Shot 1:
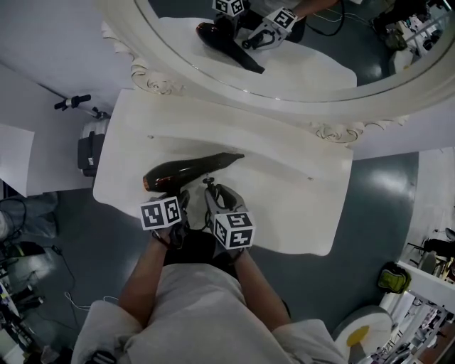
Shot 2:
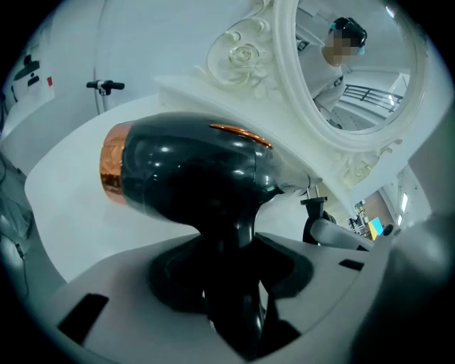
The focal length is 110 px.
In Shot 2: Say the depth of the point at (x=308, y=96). roughly 175 mm
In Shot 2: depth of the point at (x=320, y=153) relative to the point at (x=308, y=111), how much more roughly 70 mm
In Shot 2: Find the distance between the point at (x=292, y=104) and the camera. roughly 204 mm
